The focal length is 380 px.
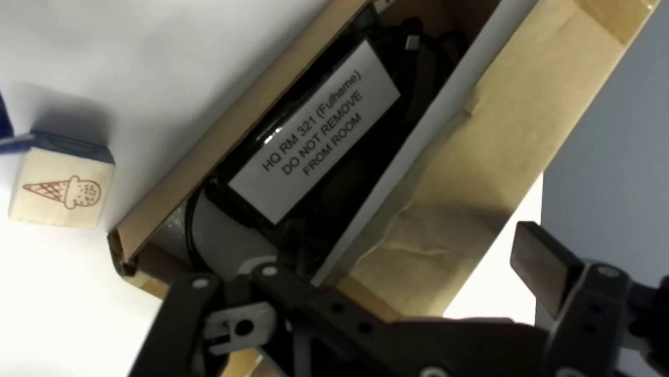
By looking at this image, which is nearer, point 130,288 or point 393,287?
point 393,287

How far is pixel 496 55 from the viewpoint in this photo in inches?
5.69

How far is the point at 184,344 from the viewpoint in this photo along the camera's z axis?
0.085 metres

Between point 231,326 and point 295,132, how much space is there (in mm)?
111

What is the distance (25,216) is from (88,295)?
71 millimetres

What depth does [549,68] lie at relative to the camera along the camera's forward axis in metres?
0.148

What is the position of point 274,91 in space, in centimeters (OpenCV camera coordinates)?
(-3.1, -5.0, 19.4)

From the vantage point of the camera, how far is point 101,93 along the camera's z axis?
6.88 inches

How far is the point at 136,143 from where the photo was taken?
0.191m

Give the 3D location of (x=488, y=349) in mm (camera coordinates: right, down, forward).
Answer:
(34, 36, 86)

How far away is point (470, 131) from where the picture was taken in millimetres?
146

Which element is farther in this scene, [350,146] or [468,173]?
[350,146]

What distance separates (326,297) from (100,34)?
0.510 feet

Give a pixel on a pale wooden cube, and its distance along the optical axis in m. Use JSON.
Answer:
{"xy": [63, 184], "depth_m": 0.152}

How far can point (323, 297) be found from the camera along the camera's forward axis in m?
0.095

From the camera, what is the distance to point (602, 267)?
4.60 inches

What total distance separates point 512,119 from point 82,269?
215 mm

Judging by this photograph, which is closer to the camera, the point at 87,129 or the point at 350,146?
the point at 87,129
